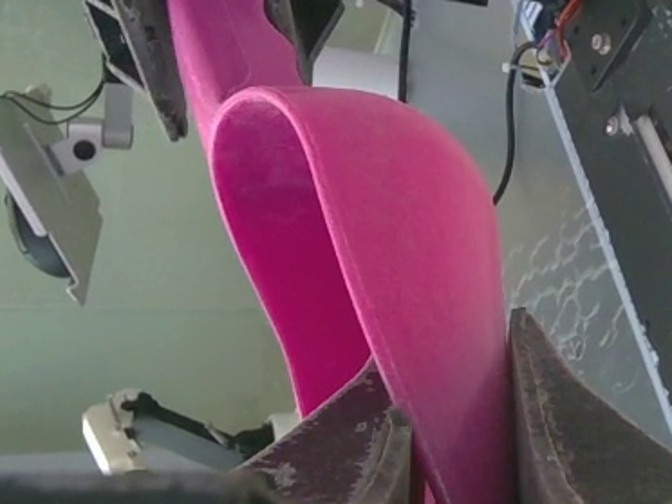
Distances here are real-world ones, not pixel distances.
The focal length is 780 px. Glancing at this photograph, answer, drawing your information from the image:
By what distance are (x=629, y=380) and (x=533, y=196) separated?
0.175 m

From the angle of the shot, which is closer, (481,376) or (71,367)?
(481,376)

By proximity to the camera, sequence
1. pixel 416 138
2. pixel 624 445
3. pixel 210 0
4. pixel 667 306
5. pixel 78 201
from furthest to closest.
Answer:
pixel 78 201 → pixel 667 306 → pixel 210 0 → pixel 416 138 → pixel 624 445

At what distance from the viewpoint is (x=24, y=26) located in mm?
982

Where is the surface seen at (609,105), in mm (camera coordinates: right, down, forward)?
(175, -94, 476)

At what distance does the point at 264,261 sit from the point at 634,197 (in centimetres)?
34.0

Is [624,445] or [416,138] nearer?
[624,445]

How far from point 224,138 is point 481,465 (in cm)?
8.7

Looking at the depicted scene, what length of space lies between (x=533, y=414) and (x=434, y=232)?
0.119ft

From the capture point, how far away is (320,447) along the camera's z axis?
3.36 inches

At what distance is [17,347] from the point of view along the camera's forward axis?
180.0 centimetres

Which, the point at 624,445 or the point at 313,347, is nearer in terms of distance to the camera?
the point at 624,445

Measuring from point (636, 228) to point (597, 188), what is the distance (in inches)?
2.04

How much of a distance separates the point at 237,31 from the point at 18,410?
1.885 m

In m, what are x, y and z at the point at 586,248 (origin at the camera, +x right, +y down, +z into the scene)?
(0.166, -0.002, 0.498)

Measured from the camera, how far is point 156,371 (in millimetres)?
1896

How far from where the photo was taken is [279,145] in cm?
15.9

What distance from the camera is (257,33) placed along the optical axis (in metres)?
0.193

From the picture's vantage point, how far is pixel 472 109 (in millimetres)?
689

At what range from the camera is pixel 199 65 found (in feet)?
0.626

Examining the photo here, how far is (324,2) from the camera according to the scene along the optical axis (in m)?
0.266

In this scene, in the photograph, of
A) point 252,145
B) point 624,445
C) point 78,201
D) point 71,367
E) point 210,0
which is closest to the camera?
point 624,445

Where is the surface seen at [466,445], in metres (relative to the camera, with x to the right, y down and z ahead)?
(0.017, 0.025, 0.100)
